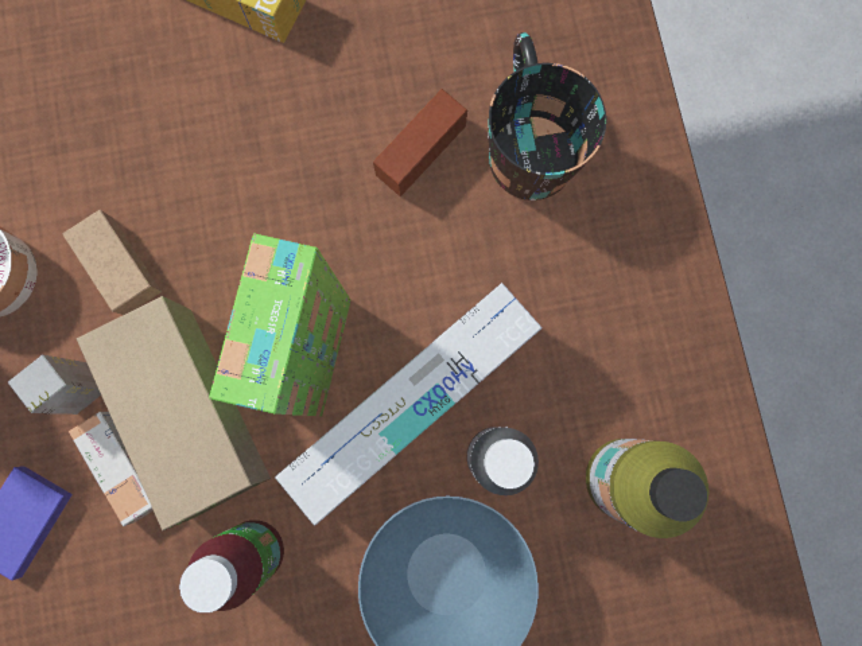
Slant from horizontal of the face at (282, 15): 89°
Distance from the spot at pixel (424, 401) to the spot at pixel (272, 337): 0.132 m
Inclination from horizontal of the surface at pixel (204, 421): 0°
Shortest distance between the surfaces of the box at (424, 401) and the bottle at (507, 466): 0.028 m
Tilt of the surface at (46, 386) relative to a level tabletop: 0°
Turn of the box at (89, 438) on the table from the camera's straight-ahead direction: 33°
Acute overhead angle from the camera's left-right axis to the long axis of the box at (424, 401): 41°
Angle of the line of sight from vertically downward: 8°
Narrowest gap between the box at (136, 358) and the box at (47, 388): 0.017 m
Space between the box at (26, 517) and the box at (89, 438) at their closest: 0.029 m
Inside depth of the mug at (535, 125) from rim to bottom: 0.073 m
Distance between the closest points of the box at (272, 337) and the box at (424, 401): 0.017 m
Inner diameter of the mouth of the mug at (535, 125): 0.079 m
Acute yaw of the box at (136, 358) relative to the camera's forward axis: 27°
